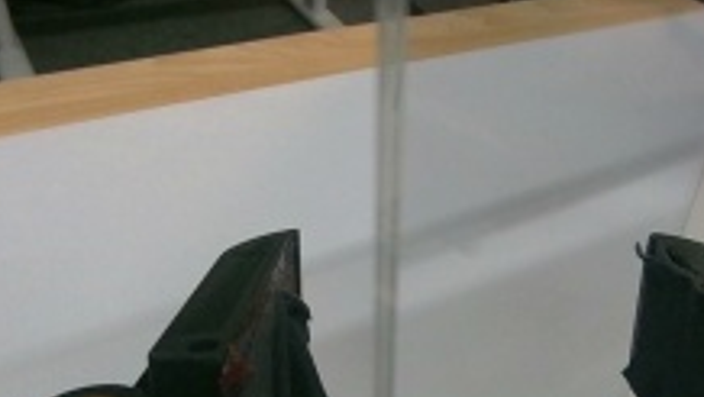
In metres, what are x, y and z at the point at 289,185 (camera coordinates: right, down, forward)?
(-0.028, -0.005, 0.327)

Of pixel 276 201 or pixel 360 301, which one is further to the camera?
pixel 276 201

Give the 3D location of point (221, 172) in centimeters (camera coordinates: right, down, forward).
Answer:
(-5.9, -1.1, 33.0)

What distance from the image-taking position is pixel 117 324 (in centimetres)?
25.3

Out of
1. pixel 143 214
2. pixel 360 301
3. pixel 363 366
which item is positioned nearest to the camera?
pixel 363 366

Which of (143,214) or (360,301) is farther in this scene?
(143,214)

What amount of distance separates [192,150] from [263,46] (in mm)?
157

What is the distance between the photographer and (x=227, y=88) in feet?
1.417

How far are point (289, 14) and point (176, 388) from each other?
2.061 metres

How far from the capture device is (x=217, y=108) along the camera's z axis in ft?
1.232

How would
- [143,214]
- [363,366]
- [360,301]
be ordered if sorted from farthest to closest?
1. [143,214]
2. [360,301]
3. [363,366]

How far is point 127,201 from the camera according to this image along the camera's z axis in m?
0.308

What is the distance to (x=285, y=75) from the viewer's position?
453 mm

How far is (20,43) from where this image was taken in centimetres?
170.4

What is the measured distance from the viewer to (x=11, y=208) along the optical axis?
29.8cm

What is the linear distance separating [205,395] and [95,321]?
0.202m

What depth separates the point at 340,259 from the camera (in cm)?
29.0

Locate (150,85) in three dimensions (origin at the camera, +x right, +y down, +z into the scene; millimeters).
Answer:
(-117, -65, 427)

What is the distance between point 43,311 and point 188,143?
117 mm

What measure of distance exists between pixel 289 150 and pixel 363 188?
0.148 ft

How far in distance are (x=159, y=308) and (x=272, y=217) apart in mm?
68

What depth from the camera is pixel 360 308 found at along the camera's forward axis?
269mm
